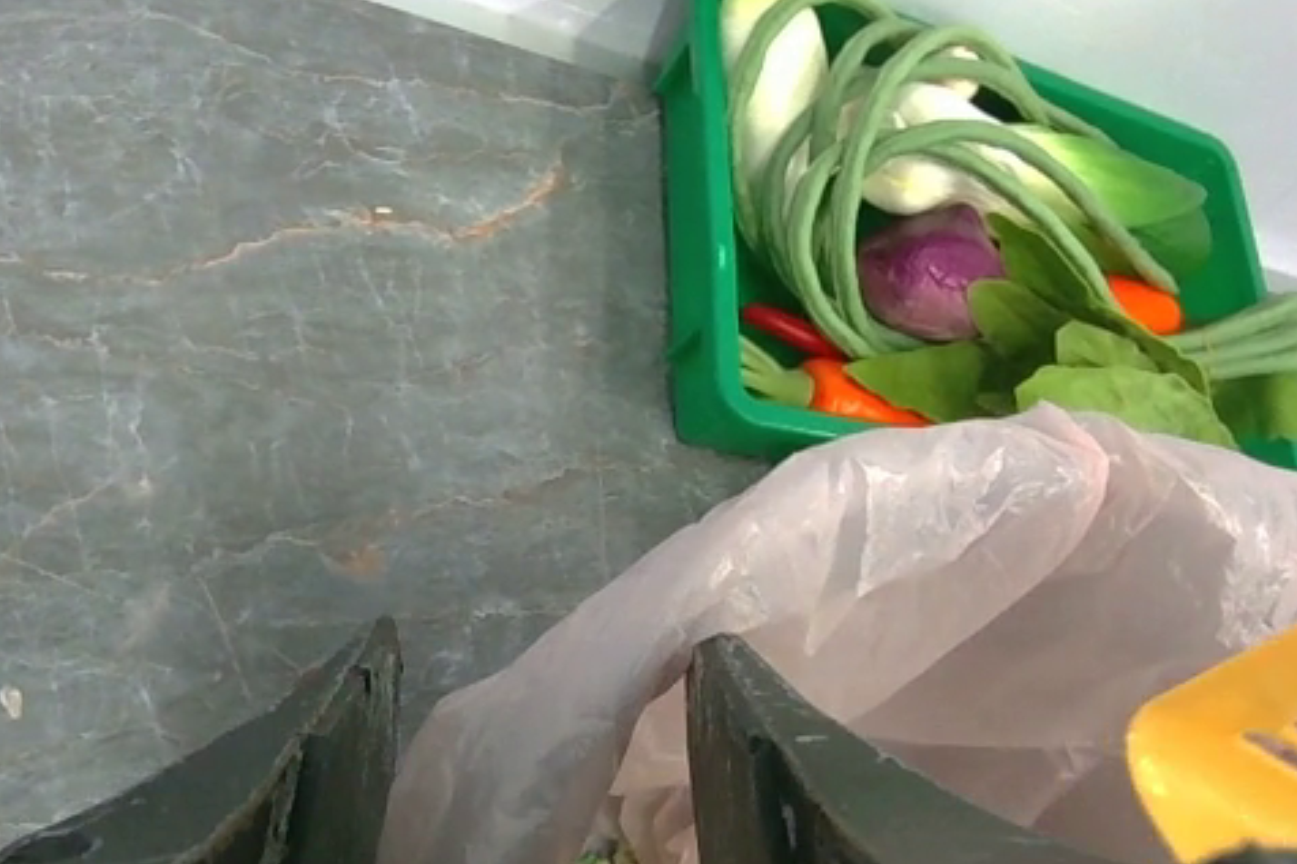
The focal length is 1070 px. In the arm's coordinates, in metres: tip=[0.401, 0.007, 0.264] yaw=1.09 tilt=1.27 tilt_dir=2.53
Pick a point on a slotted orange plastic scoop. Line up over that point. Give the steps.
Slotted orange plastic scoop: at (1284, 748)
Spot straight below the gripper: (542, 651)
Error right in the picture ≈ 0.098 m
Error up in the picture ≈ -0.014 m
Picture right, in the arm's axes = (cos(yaw), sin(yaw)) = (cos(1.09), sin(1.09)) = (0.462, 0.887)
Picture up, in the arm's axes = (-sin(yaw), cos(yaw)) = (-0.887, 0.462)
Move = error right × picture right + error up × picture up = 0.098 × (0.462, 0.887) + (-0.014) × (-0.887, 0.462) = (0.058, 0.080) m
Target = tip + move = (0.401, 0.007) + (0.058, 0.080) = (0.459, 0.087) m
Length of the move = √(0.058² + 0.080²) = 0.099 m
Lined up already (within 0.02 m)? 0.099 ≥ 0.02, so no
